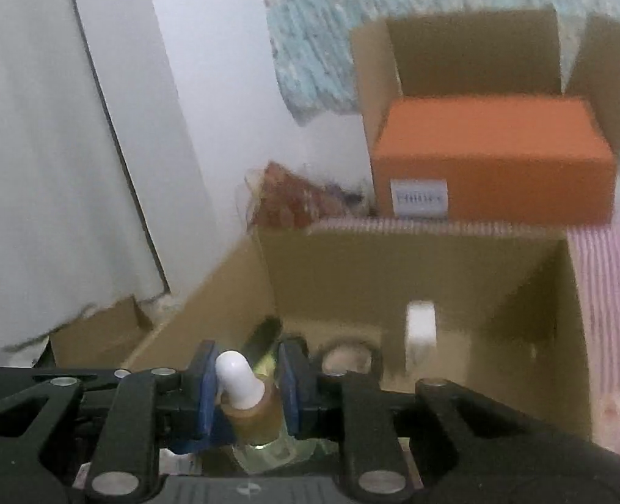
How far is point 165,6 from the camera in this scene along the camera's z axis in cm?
94.3

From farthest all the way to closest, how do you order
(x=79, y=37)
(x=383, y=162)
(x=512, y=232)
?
1. (x=79, y=37)
2. (x=383, y=162)
3. (x=512, y=232)

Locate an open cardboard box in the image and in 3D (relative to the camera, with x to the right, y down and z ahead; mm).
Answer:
(374,272), at (60, 19, 420)

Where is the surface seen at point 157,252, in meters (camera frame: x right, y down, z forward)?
(-0.471, 0.004, 1.361)

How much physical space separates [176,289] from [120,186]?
37.3cm

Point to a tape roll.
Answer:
[344, 355]

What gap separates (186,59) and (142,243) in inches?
23.62

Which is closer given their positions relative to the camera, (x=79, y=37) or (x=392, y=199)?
(x=392, y=199)

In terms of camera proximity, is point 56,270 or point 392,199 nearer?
point 392,199

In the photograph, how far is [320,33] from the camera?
4.483ft

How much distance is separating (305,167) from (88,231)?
0.787 meters

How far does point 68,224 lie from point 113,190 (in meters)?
0.175

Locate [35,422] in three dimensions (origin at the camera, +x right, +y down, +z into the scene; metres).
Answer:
(-0.047, 0.030, 0.065)

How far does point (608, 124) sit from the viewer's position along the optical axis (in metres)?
0.627

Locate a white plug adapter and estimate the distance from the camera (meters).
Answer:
(420, 333), 0.371 meters

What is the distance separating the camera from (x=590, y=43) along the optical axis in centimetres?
75.6

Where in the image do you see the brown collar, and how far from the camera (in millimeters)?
[247, 422], 124 millimeters

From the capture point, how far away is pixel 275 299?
482 mm

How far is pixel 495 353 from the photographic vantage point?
15.25 inches

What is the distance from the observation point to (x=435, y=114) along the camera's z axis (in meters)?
0.789

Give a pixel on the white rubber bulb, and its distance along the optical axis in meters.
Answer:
(235, 373), 0.124 meters

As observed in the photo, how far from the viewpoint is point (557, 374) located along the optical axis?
31.4cm
